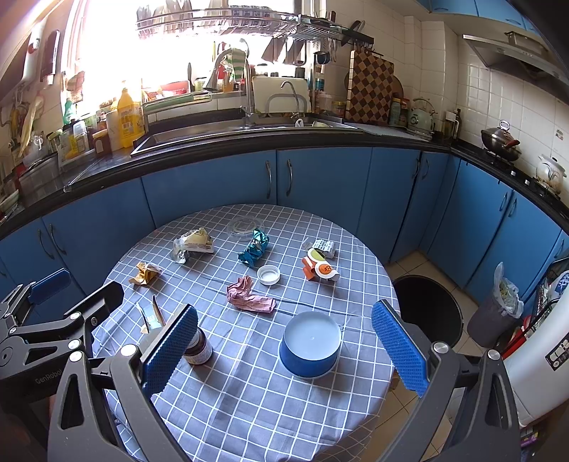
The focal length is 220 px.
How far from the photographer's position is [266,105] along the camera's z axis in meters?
0.878

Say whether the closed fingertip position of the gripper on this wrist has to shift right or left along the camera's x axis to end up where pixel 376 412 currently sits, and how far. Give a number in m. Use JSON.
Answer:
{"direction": "right", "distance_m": 0.116}

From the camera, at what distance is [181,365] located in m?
0.247

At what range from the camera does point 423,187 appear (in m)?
0.981

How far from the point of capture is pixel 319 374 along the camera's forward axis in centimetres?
24.3

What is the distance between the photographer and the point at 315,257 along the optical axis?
381mm

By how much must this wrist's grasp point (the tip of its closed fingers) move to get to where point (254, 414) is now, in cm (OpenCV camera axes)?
(-3.7, 17.3, 7.2)

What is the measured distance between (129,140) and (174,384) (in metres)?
0.842

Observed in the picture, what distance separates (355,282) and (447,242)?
1189 millimetres

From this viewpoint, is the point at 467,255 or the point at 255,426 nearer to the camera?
the point at 255,426

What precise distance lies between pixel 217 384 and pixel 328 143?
675 mm

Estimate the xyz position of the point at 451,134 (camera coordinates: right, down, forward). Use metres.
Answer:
(1.243, -0.791, 1.122)

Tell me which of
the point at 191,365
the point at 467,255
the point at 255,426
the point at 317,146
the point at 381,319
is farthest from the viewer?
the point at 467,255

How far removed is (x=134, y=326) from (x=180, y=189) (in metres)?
0.367

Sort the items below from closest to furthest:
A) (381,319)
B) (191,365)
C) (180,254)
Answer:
(381,319)
(191,365)
(180,254)

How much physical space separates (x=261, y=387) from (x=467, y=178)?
136.6 centimetres

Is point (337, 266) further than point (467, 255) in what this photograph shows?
No

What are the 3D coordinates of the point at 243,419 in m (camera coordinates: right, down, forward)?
(-0.049, 0.214, 0.195)

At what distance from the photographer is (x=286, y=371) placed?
25.3cm

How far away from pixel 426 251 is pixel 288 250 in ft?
4.313

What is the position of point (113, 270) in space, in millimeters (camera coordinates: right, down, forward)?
(-383, 67, 380)

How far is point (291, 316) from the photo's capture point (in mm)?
327

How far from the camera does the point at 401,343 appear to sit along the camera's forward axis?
0.077 metres

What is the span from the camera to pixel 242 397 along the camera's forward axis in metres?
0.219

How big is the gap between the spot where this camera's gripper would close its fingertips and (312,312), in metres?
0.158

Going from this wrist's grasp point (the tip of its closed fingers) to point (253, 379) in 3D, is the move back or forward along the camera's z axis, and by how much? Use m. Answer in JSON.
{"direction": "forward", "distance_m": 0.112}

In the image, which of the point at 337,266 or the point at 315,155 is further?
the point at 315,155
